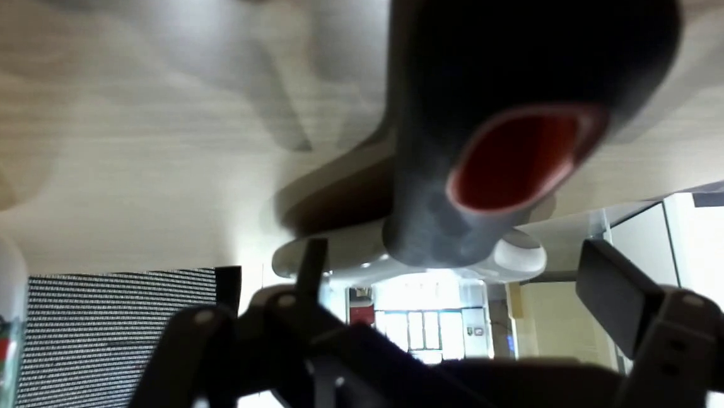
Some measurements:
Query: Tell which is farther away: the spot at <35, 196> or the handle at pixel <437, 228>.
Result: The spot at <35, 196>.
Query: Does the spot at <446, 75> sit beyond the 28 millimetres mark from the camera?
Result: Yes.
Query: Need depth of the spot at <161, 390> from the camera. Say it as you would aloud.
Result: Eighty-six millimetres.
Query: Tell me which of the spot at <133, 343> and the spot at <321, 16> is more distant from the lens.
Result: The spot at <133, 343>.
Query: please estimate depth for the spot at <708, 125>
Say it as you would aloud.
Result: One hundred twenty-four millimetres.
